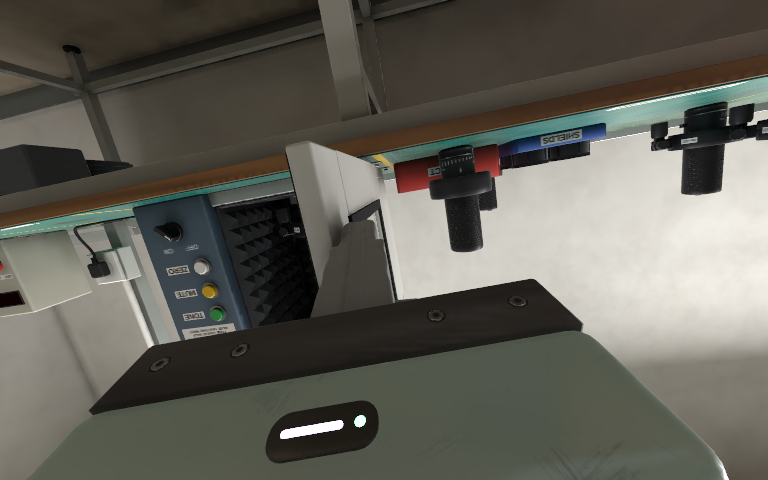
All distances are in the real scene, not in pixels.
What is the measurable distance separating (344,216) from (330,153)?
0.141ft

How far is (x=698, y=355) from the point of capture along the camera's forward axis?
53.62 inches

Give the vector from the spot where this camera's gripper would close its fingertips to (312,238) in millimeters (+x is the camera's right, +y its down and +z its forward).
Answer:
(-26, 1, -29)

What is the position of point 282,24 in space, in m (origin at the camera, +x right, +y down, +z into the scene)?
(-0.450, -0.955, 1.195)

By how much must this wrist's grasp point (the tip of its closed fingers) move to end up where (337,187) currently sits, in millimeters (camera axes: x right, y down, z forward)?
(-16, -34, -2)

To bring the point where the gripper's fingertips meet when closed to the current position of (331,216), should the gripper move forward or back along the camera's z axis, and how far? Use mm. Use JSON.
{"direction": "back", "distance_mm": 24}

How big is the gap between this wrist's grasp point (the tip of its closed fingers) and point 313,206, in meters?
0.044

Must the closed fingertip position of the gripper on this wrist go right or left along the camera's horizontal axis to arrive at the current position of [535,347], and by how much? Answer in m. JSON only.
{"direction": "right", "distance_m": 0.045}

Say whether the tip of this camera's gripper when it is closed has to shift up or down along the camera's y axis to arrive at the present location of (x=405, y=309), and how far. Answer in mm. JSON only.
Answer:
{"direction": "down", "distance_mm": 20}

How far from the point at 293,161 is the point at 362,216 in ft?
0.310

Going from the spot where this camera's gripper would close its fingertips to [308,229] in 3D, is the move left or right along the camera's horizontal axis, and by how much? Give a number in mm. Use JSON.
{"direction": "left", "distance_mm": 28}

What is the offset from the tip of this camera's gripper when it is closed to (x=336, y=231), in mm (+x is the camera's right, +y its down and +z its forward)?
(-14, -3, -19)

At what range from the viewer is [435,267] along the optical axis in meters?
1.387

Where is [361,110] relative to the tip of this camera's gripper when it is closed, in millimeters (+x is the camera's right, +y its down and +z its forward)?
(-16, -178, 190)

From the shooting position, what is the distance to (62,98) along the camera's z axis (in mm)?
1359

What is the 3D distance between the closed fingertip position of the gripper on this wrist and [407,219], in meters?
1.172

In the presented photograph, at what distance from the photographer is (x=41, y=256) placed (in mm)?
696

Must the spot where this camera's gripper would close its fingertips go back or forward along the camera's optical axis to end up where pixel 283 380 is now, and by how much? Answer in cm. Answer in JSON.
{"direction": "back", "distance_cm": 12.7}

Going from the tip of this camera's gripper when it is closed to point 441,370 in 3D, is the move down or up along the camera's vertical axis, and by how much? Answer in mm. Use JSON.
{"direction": "down", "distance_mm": 27}

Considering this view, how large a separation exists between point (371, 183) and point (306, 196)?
0.186 m
